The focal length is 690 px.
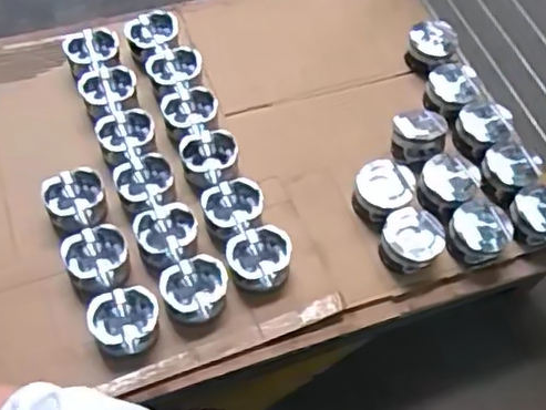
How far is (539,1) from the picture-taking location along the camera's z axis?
1153mm

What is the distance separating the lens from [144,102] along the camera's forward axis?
3.624ft

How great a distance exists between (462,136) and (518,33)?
236mm

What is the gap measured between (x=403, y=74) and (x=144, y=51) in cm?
45.1

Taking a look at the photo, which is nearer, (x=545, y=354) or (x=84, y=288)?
(x=84, y=288)

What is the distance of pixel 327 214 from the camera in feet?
3.439

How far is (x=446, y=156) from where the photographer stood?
3.490 feet

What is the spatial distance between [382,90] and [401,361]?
18.41 inches

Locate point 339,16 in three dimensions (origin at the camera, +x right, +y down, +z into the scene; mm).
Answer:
(124, -353, 1297)

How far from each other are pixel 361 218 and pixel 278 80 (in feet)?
1.069

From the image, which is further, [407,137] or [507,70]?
[507,70]

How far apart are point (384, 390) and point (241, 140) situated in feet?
1.573

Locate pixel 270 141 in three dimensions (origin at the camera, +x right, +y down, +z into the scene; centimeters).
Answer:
(-0.4, -10.6, 115.3)

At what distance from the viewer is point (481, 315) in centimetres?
120.4

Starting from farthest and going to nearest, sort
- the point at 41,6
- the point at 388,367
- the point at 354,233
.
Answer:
the point at 41,6, the point at 388,367, the point at 354,233

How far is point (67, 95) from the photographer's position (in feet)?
3.696

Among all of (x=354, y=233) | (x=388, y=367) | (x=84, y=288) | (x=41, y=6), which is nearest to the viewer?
(x=84, y=288)

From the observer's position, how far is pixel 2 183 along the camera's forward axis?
3.365ft

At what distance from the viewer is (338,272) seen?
0.987 metres

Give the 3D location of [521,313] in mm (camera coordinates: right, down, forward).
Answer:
(431, 188, 1205)

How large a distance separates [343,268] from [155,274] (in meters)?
0.266

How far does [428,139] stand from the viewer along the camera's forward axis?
3.562 feet

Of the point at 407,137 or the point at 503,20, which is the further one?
the point at 503,20
